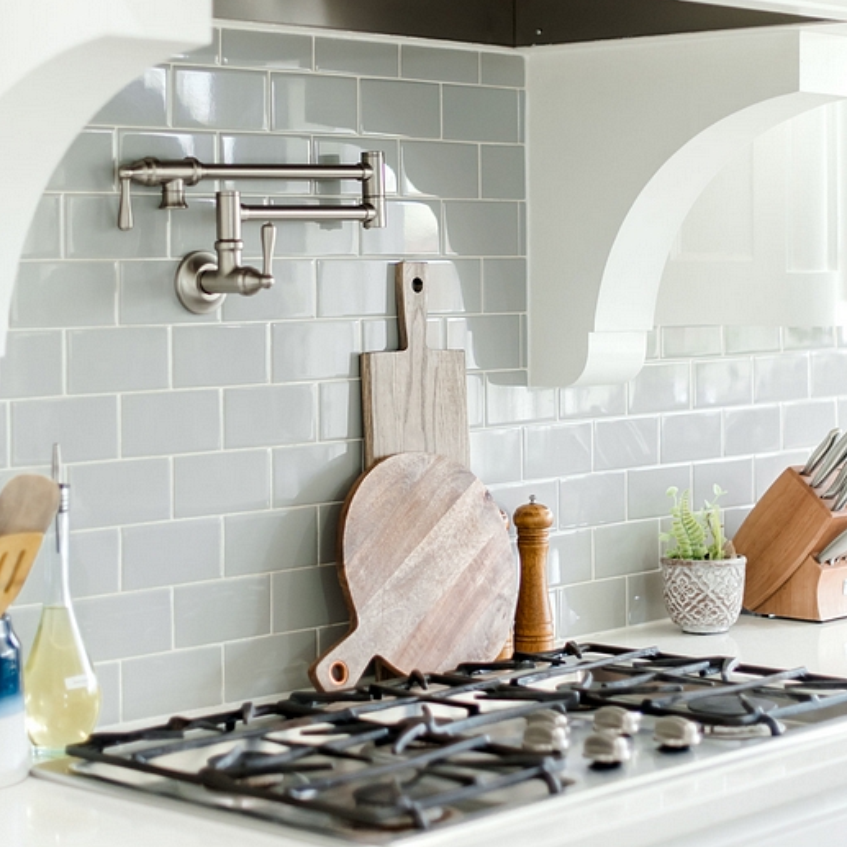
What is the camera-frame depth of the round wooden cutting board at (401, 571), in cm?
246.3
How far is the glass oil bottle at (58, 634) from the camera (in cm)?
206.4
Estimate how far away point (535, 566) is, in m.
2.63
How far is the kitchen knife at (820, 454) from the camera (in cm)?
292.2
